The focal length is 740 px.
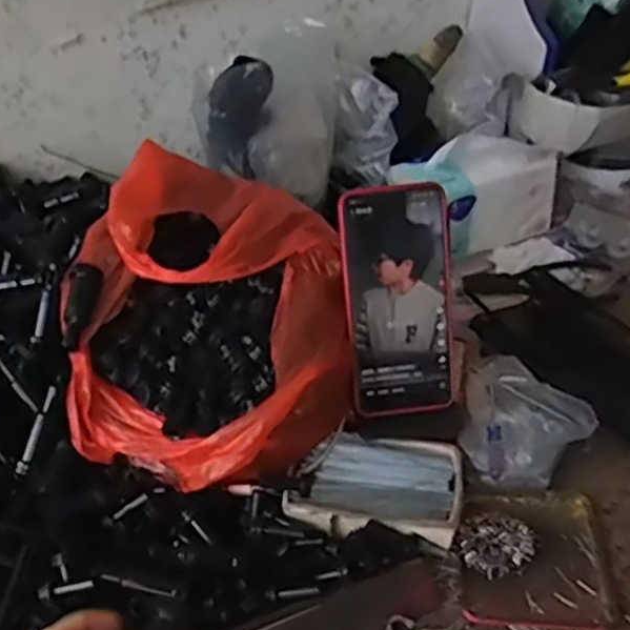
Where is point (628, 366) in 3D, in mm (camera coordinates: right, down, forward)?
(268, 52, 667)

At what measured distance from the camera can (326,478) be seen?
56.4 cm

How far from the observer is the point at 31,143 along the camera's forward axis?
76.5cm

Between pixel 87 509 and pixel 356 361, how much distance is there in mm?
224

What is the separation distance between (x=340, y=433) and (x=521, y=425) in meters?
0.141

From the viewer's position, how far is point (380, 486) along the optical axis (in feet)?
1.827

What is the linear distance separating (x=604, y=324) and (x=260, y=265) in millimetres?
358

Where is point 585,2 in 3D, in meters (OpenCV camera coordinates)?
(0.289, -0.323, 0.927)

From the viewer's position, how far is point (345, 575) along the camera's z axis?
1.612ft

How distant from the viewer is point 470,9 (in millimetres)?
960

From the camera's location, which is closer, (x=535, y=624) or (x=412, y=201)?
(x=535, y=624)

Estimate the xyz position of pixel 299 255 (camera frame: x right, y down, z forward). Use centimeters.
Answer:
(-1.3, -3.8, 56.4)

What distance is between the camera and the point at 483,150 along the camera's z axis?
778mm

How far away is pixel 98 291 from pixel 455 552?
32.8 cm

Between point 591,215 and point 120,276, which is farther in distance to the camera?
point 591,215

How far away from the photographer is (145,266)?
55.7 centimetres

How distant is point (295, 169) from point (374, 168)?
90 mm

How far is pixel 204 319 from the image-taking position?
562 mm

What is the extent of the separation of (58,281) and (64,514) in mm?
189

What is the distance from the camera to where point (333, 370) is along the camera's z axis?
1.779 ft

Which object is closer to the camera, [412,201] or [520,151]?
[412,201]

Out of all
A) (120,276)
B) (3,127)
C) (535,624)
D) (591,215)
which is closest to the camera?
(535,624)

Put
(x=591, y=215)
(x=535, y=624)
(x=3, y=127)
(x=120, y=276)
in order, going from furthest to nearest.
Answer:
(x=591, y=215)
(x=3, y=127)
(x=120, y=276)
(x=535, y=624)
